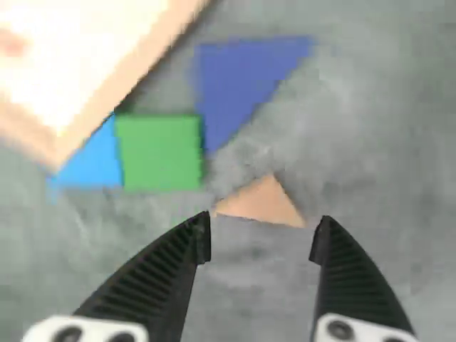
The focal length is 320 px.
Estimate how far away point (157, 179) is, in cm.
14.8
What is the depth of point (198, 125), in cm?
13.9
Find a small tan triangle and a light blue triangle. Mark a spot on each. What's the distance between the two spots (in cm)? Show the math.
Small tan triangle: pixel (260, 203), depth ≈ 15.7 cm
Light blue triangle: pixel (89, 164), depth ≈ 14.3 cm
Offset across the image ≈ 7.9 cm
Depth offset = 15.7 - 14.3 = 1.4 cm
Distance = sqrt(offset across the image^2 + depth offset^2) = sqrt(7.9^2 + 1.4^2) = 8.0 cm
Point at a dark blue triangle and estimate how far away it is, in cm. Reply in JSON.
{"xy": [239, 78], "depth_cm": 13.2}
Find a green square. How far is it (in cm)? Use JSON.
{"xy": [160, 151], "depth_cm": 14.2}
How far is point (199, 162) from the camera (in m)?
0.146
